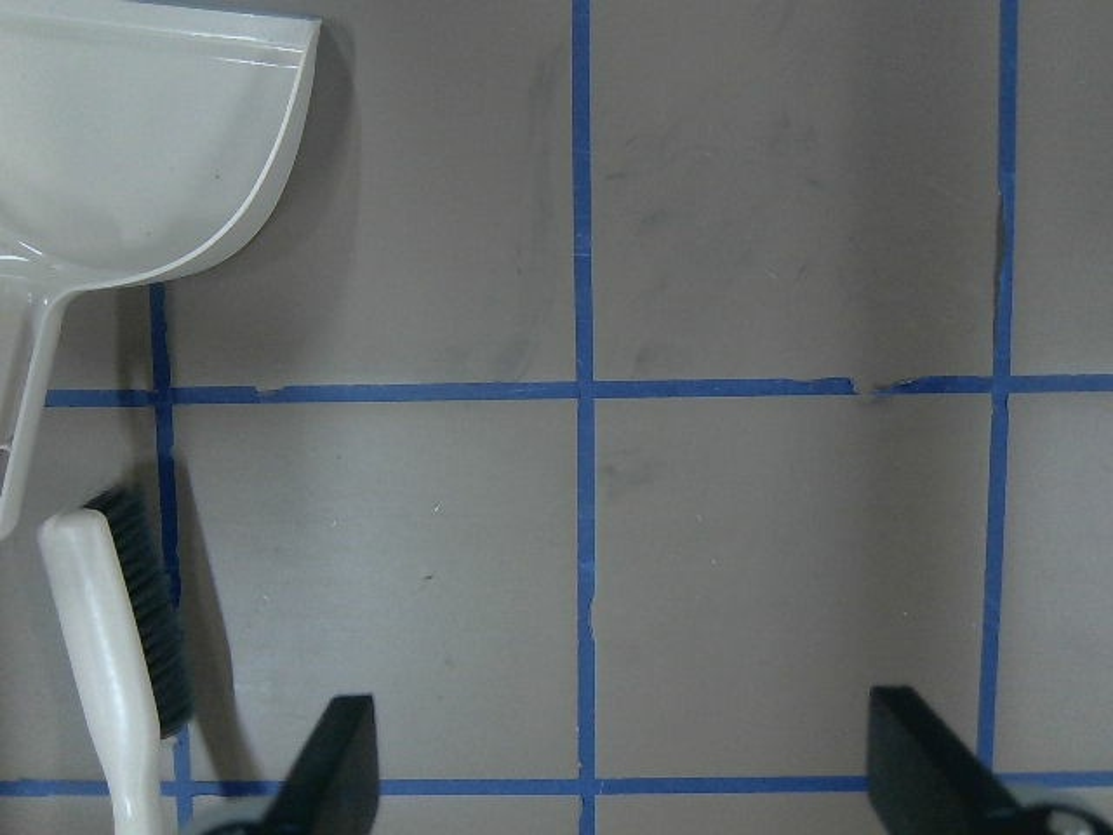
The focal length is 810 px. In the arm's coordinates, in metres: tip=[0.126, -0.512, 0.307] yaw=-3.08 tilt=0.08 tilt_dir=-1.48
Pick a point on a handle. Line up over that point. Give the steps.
Handle: pixel (75, 540)
Where the gripper would land: (587, 507)
Error right in the picture ≈ -0.264 m
Error up in the picture ≈ -0.002 m
Picture right, in the arm's axes = (cos(yaw), sin(yaw)) = (cos(-3.08), sin(-3.08)) = (-0.998, -0.062)
Picture up, in the arm's axes = (-sin(yaw), cos(yaw)) = (0.062, -0.998)
Move = error right · picture right + error up · picture up = -0.264 · (-0.998, -0.062) + (-0.002) · (0.062, -0.998) = (0.263, 0.018) m
Goal = tip + move = (0.126, -0.512) + (0.263, 0.018) = (0.389, -0.494) m
Length of the move = √(0.263² + 0.018²) = 0.264 m
Lined up to begin with (within 0.02 m)? 0.264 ≥ 0.02, so no
